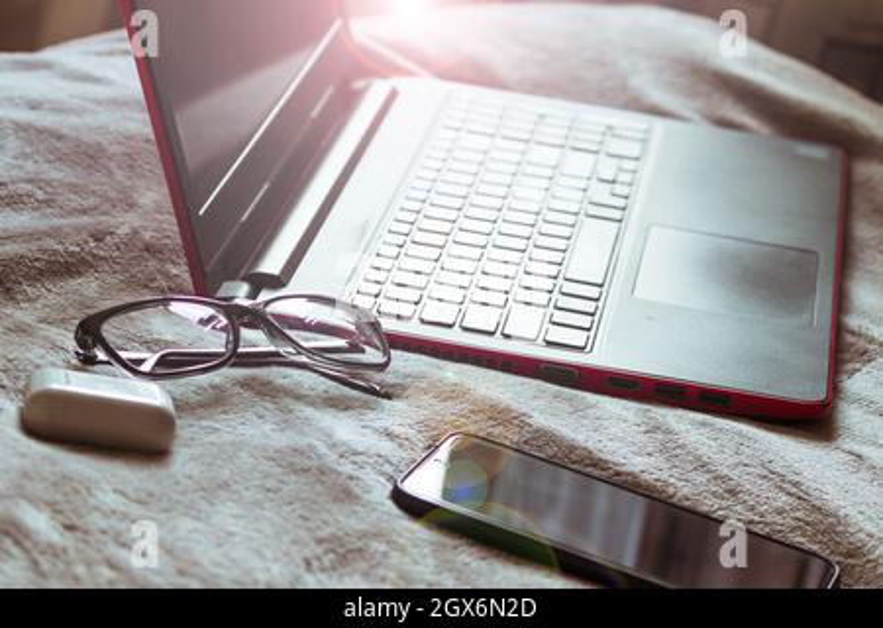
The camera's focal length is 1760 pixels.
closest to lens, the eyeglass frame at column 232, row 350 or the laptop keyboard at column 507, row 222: the eyeglass frame
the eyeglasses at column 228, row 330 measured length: 13.2 cm
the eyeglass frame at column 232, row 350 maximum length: 12.7 cm
